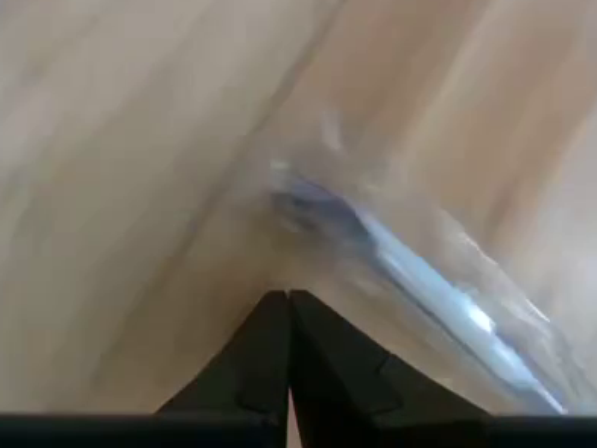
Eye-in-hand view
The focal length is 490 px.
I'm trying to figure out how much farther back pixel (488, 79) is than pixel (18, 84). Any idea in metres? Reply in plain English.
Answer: My estimate is 0.045 m.
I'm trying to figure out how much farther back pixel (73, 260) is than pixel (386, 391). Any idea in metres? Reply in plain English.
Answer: My estimate is 0.032 m.
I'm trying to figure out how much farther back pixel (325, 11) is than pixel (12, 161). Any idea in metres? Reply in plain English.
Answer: My estimate is 0.024 m.
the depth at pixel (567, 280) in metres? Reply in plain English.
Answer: Estimated at 0.152 m.
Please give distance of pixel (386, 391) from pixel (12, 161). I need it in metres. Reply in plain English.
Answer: 0.079 m
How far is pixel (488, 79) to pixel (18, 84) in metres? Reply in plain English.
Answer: 0.114 m or so.
